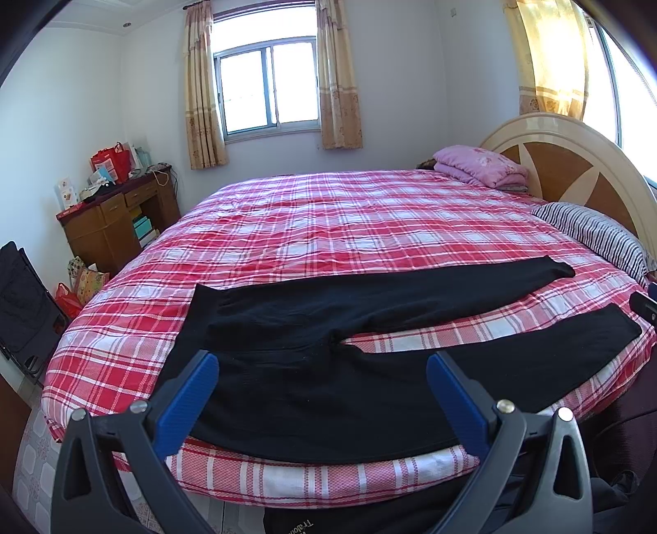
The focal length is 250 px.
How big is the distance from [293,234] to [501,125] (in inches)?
66.37

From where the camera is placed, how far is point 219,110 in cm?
183.7

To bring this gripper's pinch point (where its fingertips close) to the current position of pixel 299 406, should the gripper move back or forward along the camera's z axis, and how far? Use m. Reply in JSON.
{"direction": "forward", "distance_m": 0.125}

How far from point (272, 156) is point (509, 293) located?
7.430 ft

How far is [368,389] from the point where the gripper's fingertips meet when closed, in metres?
0.17

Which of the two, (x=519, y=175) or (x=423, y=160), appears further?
(x=423, y=160)

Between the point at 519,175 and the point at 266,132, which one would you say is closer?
the point at 519,175

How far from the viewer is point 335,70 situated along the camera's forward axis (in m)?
1.60

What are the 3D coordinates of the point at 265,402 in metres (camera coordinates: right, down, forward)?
(-0.063, 0.139, 0.256)

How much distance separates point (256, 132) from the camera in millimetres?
2015

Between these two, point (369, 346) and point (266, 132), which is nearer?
point (369, 346)

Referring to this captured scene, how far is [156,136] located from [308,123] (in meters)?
1.58

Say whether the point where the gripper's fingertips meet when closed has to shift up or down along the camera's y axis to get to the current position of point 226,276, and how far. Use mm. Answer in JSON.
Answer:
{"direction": "up", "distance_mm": 43}

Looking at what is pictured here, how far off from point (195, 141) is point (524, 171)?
2.61 metres

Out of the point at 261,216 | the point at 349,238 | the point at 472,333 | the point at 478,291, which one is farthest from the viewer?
the point at 261,216

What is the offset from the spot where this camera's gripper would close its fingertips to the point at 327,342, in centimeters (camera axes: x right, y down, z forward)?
(0.8, 4.4, 18.1)

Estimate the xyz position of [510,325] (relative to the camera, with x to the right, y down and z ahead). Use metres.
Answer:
(0.309, 0.073, 0.319)

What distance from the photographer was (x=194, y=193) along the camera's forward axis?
2.23 meters

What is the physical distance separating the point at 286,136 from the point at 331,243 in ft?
6.32

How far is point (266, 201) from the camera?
0.97 metres

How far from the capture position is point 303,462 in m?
0.21

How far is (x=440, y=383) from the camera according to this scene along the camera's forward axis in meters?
0.10

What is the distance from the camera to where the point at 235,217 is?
800mm

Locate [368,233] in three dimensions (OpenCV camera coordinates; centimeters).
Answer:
(12.5, -12.4, 64.3)

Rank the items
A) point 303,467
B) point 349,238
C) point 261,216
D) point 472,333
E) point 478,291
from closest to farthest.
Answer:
point 303,467, point 472,333, point 478,291, point 349,238, point 261,216

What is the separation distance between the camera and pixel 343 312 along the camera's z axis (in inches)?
14.86

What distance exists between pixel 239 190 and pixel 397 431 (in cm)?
127.7
